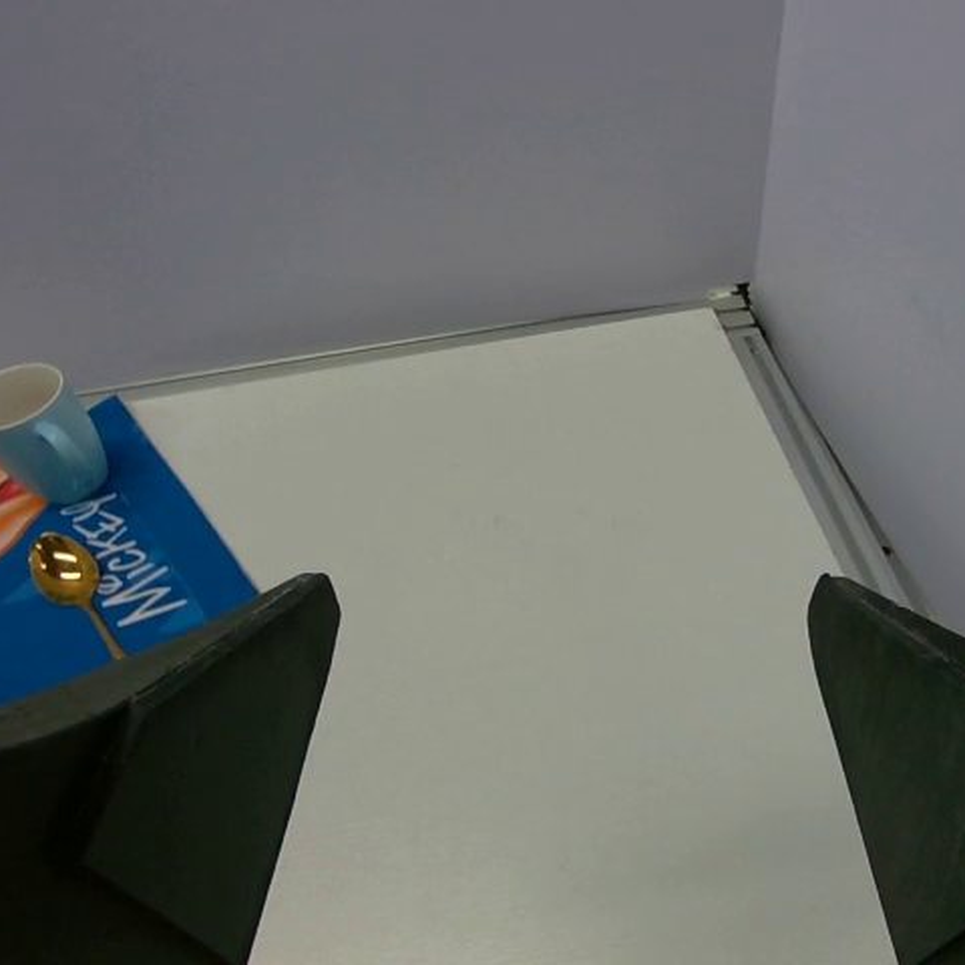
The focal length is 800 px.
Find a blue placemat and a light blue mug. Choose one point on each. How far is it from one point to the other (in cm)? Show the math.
Blue placemat: at (173, 577), depth ≈ 61.5 cm
Light blue mug: at (21, 413), depth ≈ 64.5 cm
Difference in the image plane ≈ 19.4 cm
Depth difference = 64.5 - 61.5 = 3.0 cm
Distance = √(difference in the image plane² + depth difference²) = √(19.4² + 3.0²) = 19.6 cm
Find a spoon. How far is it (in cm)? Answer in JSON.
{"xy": [65, 571], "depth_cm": 60.6}
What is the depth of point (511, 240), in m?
0.759
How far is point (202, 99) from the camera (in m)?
0.617
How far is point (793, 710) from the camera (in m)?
0.507
